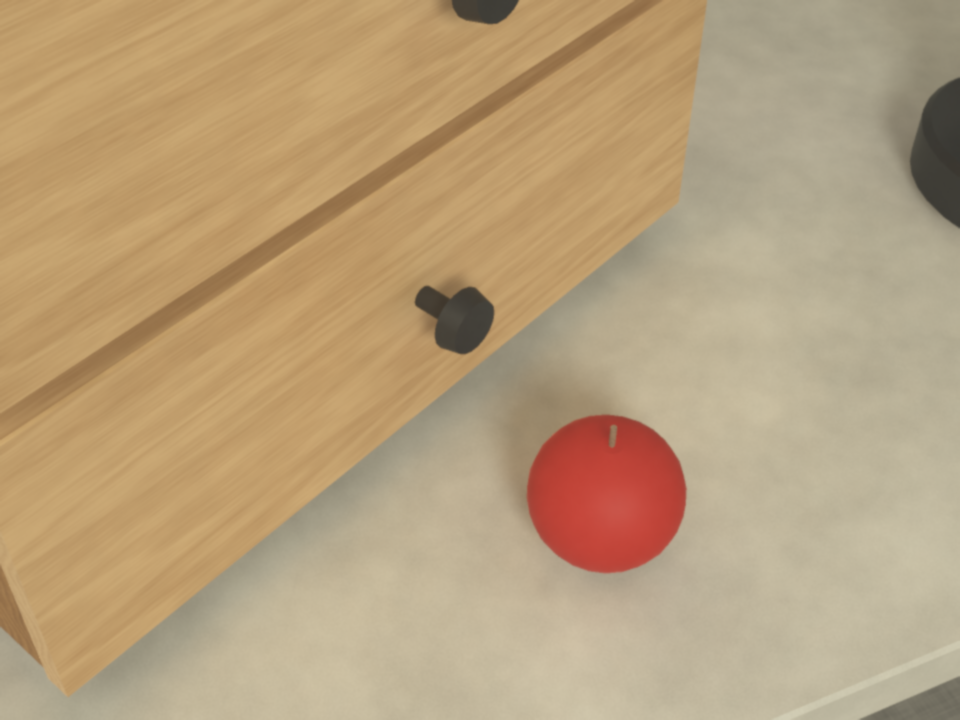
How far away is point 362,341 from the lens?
52.2cm

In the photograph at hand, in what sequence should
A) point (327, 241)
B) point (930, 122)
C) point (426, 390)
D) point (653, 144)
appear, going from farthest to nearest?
point (930, 122) > point (653, 144) > point (426, 390) > point (327, 241)

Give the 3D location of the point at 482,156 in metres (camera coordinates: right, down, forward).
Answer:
(0.001, -0.080, 0.524)

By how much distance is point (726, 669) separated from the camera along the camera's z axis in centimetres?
51.7

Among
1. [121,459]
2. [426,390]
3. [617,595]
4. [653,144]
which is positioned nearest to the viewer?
[121,459]

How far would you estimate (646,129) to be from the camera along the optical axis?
2.040 ft

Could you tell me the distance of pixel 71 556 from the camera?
1.468 ft

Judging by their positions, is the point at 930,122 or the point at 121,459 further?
the point at 930,122

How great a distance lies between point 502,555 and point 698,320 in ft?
0.57

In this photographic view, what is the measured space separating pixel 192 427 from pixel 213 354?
2.9 cm

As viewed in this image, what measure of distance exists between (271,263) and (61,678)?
16.7cm

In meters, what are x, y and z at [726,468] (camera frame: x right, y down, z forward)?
(0.109, 0.048, 0.589)

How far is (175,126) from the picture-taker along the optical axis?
0.37 m

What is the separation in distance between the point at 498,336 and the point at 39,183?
29.0 centimetres

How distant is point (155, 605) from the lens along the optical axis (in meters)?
0.50

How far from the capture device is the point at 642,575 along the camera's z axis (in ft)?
1.80

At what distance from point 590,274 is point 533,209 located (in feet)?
0.36

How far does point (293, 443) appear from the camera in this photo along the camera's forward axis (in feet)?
1.70

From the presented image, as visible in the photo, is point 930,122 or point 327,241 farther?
point 930,122

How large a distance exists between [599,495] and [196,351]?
16.3 centimetres

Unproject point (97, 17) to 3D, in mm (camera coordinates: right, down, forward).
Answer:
(-96, -86, 336)

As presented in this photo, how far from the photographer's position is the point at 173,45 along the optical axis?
1.180ft

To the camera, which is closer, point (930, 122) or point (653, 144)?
point (653, 144)
